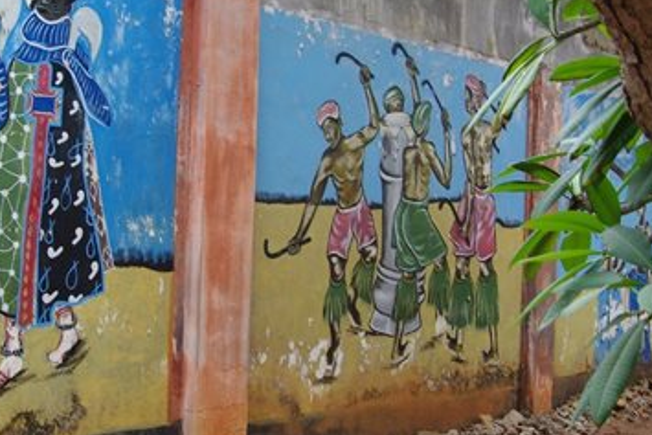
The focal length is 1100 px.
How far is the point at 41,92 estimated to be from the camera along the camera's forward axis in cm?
471

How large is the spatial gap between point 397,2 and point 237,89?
174 cm

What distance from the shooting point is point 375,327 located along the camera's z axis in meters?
6.73

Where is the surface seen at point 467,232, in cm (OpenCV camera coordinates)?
(94, 10, 762)

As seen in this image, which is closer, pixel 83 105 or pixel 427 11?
pixel 83 105

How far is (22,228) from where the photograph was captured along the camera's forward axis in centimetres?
463

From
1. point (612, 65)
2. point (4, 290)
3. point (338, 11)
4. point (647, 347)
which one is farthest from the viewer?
point (647, 347)

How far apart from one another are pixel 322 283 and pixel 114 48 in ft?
6.46

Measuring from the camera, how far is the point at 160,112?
207 inches

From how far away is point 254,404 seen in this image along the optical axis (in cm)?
581

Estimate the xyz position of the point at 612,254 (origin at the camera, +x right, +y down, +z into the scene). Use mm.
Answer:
(553, 71, 2227)

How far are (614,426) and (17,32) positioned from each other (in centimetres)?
579

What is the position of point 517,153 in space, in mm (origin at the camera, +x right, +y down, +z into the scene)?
(1392, -475, 8337)

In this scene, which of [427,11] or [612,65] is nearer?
[612,65]

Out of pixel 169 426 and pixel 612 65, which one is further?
pixel 169 426

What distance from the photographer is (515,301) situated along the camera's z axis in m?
8.14

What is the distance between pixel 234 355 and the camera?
5.53m

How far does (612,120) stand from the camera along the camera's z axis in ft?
7.98

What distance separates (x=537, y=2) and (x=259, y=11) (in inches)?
126

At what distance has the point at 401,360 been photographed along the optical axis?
6938 mm

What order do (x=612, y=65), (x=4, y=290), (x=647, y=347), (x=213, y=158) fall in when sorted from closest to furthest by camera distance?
1. (x=612, y=65)
2. (x=4, y=290)
3. (x=213, y=158)
4. (x=647, y=347)

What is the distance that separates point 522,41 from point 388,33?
175 cm

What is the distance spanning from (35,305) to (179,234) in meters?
0.91
